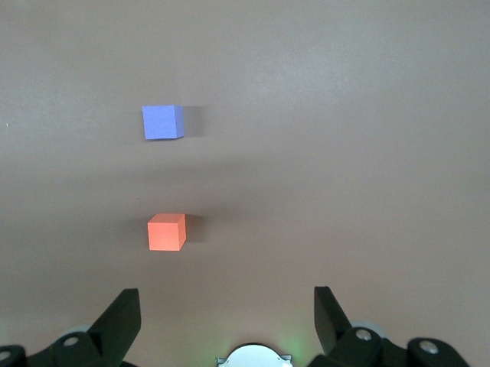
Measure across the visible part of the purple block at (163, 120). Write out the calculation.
Real size ≈ 6.2 cm
Edges: (163, 105), (164, 139)
Size in pixels = sqrt((164 - 163)^2 + (139 - 105)^2) = 34 px
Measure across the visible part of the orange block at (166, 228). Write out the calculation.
Real size ≈ 7.9 cm
Edges: (166, 213), (166, 251)
Size in pixels = 251 - 213 = 38 px
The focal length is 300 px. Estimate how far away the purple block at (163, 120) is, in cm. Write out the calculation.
Distance = focal length * real size / size in pixels = 300 * 6.2 / 34 = 54.7 cm
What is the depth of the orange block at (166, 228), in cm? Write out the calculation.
Distance = focal length * real size / size in pixels = 300 * 7.9 / 38 = 62.4 cm
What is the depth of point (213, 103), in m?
0.59
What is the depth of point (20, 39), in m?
0.58
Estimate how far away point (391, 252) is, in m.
0.65
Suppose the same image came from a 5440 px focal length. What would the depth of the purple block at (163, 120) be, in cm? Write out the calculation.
Distance = focal length * real size / size in pixels = 5440 * 6.2 / 34 = 992.0 cm
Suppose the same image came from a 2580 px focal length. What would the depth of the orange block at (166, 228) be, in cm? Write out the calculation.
Distance = focal length * real size / size in pixels = 2580 * 7.9 / 38 = 536.4 cm
